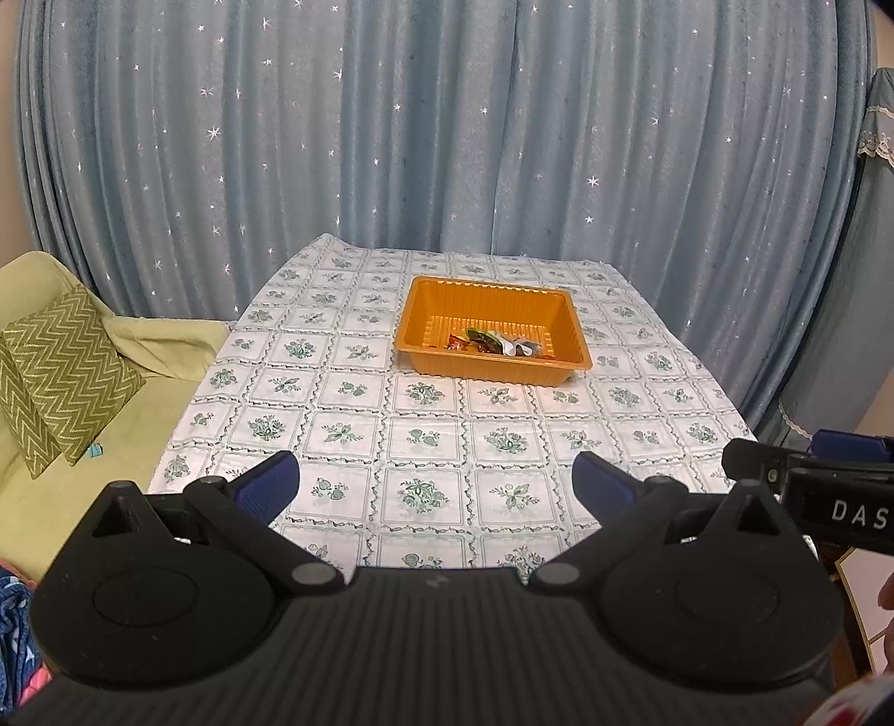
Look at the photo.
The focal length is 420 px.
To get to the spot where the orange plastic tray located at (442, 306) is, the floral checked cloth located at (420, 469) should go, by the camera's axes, 0.029m to the right, 0.215m up and 0.265m forward.
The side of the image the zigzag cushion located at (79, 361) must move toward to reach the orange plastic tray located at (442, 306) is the right.
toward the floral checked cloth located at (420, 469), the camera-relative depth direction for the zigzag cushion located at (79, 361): closer
